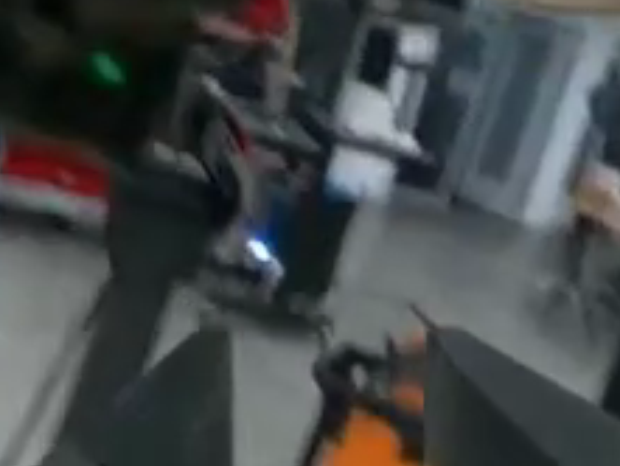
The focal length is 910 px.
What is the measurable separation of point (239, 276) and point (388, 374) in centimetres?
175.2

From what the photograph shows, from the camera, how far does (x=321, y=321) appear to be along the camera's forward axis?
166.52 inches

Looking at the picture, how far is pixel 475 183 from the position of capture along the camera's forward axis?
5251 millimetres

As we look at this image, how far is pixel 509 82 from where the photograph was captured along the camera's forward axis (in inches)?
204.14

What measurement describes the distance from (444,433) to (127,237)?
49.4 cm

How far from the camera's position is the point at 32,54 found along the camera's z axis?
0.28 m

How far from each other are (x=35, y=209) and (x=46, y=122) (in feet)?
14.78

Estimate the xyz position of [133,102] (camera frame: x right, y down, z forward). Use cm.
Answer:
(-5.9, -4.4, 29.9)

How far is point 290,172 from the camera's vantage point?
425.7 centimetres

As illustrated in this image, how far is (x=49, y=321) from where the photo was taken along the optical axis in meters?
3.61

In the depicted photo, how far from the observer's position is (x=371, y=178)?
14.173ft

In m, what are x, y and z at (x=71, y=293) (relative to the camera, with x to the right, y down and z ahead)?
(-1.066, 0.267, 3.991)

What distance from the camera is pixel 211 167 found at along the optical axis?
56.5 centimetres

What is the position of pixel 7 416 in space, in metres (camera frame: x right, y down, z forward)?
(-0.961, 0.580, 2.824)

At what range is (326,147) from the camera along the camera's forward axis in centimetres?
421.3
